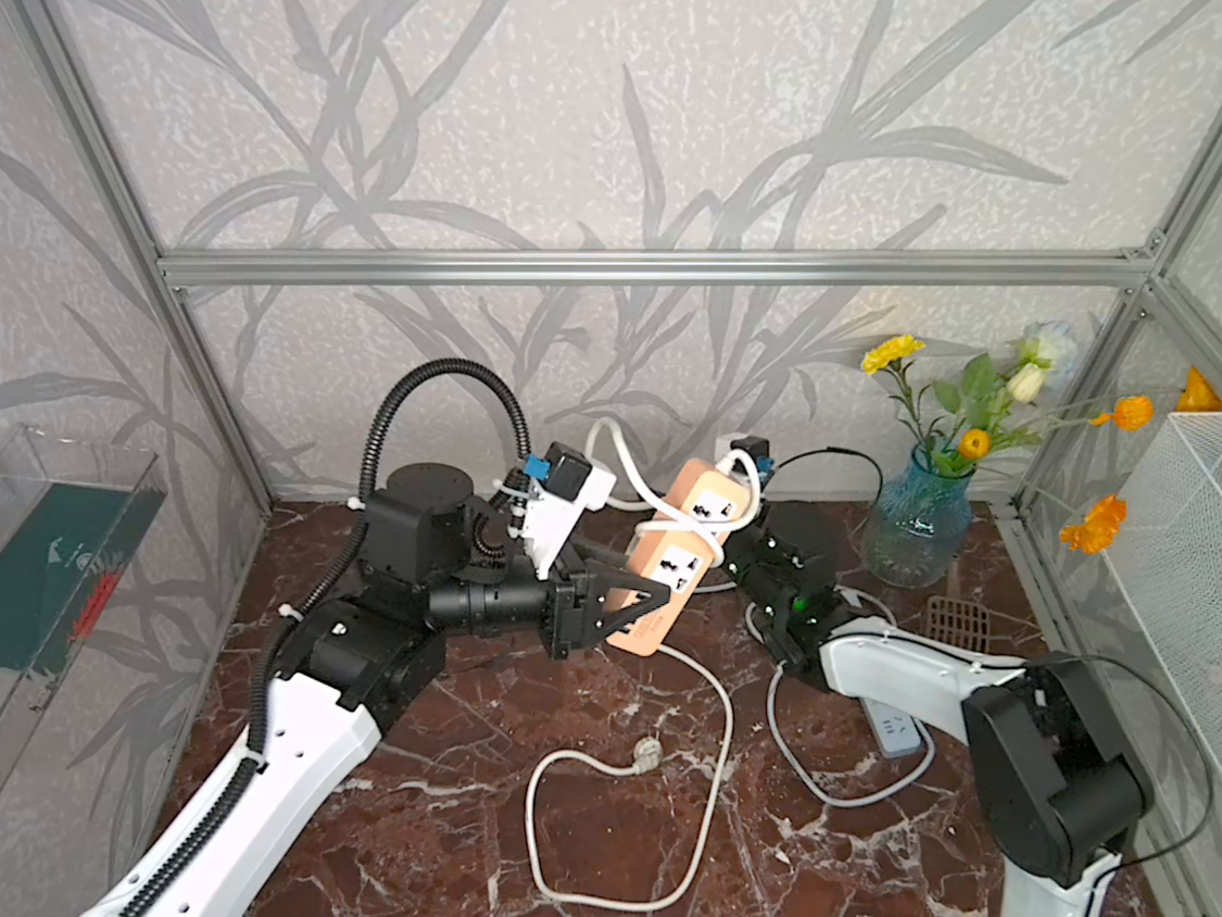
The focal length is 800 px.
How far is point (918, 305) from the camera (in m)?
1.032
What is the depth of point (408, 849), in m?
0.892
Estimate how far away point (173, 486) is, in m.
1.037
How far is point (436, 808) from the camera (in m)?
0.922
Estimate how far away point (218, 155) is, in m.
0.877
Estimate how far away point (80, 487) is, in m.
0.809
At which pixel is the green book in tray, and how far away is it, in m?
(33, 600), 0.686 m
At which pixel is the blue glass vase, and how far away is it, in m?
(918, 524), 1.048 m
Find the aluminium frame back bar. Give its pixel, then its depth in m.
(1086, 269), 0.962 m
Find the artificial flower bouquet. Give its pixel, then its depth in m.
(960, 426), 1.018 m
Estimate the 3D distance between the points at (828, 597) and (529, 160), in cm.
57.9
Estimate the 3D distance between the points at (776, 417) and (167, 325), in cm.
81.5
